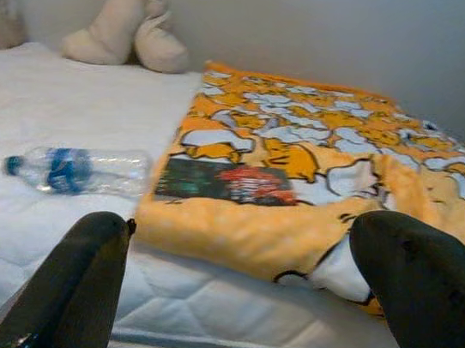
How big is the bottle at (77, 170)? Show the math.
Actual span ≈ 19.9 cm
Endpoints: (3, 167), (147, 174)
Span in pixels = √((147 − 3)² + (174 − 167)²) = 144 px
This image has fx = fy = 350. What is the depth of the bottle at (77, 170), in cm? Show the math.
Distance from the camera = focal length × actual span ÷ span in pixels = 350 × 19.9 ÷ 144 = 48.4 cm
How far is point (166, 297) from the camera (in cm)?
37.9
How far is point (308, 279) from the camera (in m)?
0.359
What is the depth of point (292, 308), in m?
0.380
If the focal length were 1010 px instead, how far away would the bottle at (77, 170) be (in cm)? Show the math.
Distance from the camera = focal length × actual span ÷ span in pixels = 1010 × 19.9 ÷ 144 = 139.6 cm
